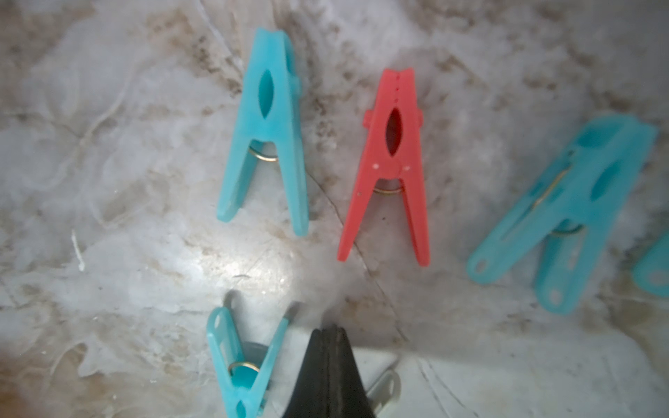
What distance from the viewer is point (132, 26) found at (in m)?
0.075

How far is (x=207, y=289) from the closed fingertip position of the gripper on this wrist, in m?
0.055

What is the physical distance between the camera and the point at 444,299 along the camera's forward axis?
0.089 m

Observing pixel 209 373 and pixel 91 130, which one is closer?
pixel 91 130

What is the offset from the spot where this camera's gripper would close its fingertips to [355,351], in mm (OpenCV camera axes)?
(10, 6, 4)

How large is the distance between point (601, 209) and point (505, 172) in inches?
0.94

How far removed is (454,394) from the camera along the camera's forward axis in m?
0.099

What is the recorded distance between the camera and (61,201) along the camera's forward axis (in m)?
0.095

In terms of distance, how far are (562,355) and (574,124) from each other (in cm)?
8.0

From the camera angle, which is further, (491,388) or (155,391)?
(155,391)

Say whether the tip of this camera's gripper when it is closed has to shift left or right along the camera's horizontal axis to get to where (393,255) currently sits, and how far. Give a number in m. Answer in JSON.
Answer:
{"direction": "right", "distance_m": 0.023}

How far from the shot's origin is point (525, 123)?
7.1cm

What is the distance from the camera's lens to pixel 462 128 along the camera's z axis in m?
0.073

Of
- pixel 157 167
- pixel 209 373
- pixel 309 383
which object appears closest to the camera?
pixel 309 383

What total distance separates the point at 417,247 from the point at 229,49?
8.3cm

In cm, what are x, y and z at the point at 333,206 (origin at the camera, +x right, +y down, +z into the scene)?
(0.1, 0.0, 8.4)

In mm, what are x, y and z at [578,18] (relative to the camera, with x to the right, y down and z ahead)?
(68, -48, 64)

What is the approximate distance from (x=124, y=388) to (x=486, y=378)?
17.1 cm

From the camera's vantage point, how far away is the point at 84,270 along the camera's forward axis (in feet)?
0.336

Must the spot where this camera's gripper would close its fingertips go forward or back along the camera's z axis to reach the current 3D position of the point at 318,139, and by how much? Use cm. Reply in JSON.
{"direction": "back", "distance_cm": 1.7}

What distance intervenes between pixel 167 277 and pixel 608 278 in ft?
0.544

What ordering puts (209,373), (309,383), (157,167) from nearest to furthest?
(309,383), (157,167), (209,373)

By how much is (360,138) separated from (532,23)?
0.180 feet

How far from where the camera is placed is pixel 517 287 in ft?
0.278

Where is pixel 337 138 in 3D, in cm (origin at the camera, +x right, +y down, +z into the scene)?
(0.3, -2.1, 7.8)

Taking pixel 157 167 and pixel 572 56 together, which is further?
pixel 157 167

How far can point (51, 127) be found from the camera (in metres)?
0.087
